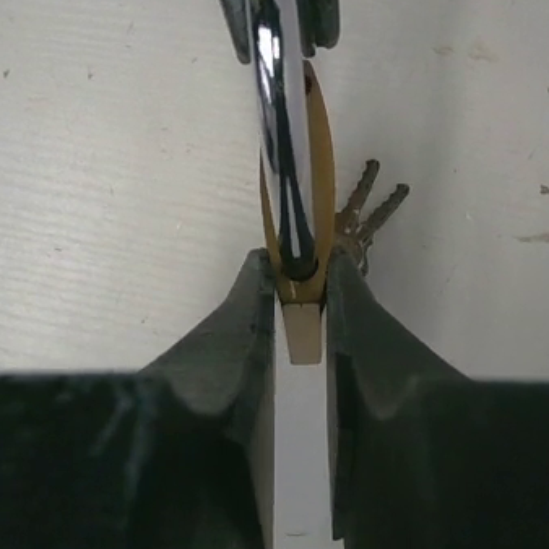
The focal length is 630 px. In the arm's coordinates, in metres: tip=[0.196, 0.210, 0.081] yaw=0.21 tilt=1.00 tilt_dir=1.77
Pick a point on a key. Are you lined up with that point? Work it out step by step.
Key: pixel (353, 231)
Where the gripper would land if lowered vertically: (304, 266)
Gap right in the picture ≈ 0.017 m
Gap up in the picture ≈ 0.012 m
Picture right, in the arm's axes = (cos(yaw), sin(yaw)) = (cos(0.21), sin(0.21)) = (0.978, 0.208)
Picture up, in the arm's axes = (-sin(yaw), cos(yaw)) = (-0.208, 0.978)
Move = gap right × picture right + gap up × picture up = 0.017 × (0.978, 0.208) + 0.012 × (-0.208, 0.978) = (0.014, 0.015) m
New position = tip + move = (0.196, 0.210) + (0.014, 0.015) = (0.210, 0.225) m
Length of the move = √(0.014² + 0.015²) = 0.021 m
Lined up (within 0.02 m)? 0.021 ≥ 0.02, so no
